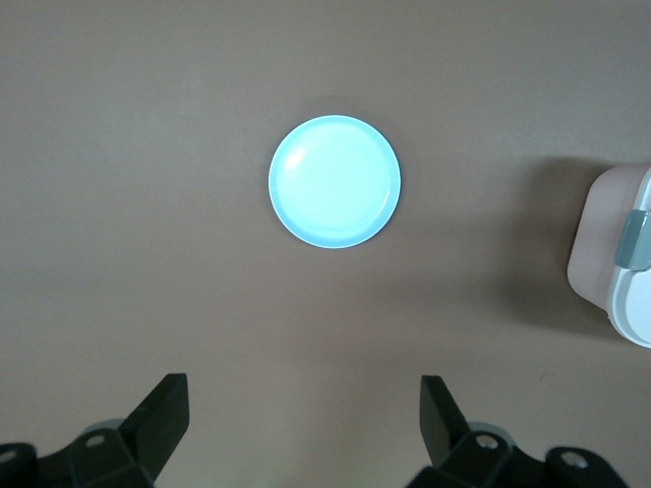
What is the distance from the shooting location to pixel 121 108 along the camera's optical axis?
563mm

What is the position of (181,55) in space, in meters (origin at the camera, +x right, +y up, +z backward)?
(-0.206, 0.271, -0.549)

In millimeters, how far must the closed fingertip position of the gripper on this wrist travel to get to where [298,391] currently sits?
500

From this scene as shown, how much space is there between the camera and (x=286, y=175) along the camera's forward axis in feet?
1.869

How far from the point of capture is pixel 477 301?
602 mm

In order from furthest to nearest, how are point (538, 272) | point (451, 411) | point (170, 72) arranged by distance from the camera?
point (538, 272) → point (170, 72) → point (451, 411)

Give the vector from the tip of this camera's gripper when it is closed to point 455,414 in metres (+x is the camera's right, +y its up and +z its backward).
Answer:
(0.049, 0.012, 0.044)

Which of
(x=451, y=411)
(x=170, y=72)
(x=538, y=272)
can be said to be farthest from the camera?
(x=538, y=272)

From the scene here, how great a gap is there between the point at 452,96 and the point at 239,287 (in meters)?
0.417

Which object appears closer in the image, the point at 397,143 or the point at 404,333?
the point at 397,143

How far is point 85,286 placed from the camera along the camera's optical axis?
61.0cm

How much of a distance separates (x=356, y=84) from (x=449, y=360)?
43.9 centimetres

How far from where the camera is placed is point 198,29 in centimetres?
54.2

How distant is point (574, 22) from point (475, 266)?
1.176 feet

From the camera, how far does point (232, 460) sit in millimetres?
658

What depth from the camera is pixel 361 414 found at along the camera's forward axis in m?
0.638

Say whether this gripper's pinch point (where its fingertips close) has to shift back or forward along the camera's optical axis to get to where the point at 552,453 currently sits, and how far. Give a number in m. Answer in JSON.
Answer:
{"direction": "back", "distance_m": 0.064}

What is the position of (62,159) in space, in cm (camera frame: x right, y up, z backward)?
(-39.3, 13.2, -57.6)

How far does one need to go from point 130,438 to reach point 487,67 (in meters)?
0.597

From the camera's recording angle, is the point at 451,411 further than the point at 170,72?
No

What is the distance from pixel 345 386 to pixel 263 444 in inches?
6.76

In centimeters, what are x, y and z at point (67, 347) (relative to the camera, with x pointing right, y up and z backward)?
(-42.0, -15.9, -62.8)

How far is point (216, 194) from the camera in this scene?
58.2 centimetres

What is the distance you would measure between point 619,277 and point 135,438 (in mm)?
502

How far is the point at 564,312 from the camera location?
1.975 feet

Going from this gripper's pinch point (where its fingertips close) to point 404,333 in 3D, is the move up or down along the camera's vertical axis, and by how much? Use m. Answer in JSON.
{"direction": "down", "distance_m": 0.071}

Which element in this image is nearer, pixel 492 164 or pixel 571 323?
pixel 492 164
